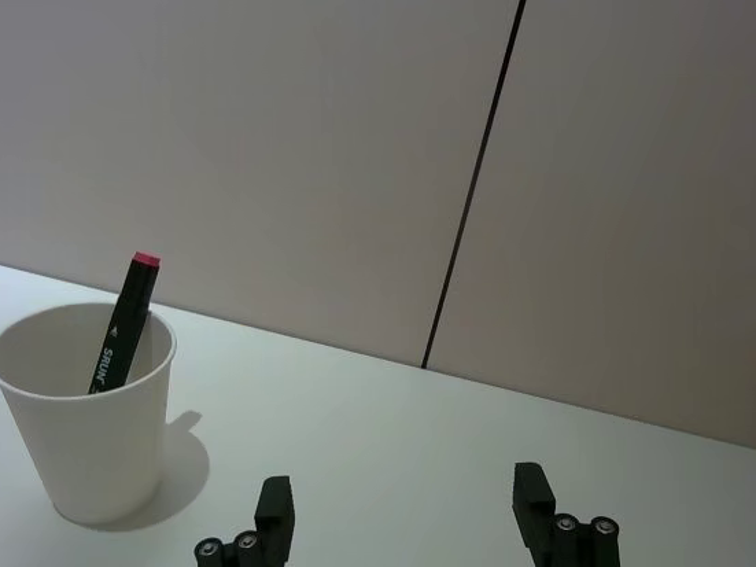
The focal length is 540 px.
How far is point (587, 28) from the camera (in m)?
0.353
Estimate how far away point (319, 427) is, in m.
0.434
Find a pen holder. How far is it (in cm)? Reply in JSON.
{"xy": [93, 444], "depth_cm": 28.5}
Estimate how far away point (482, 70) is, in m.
0.377
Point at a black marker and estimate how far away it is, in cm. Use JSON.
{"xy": [133, 305], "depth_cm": 31.0}
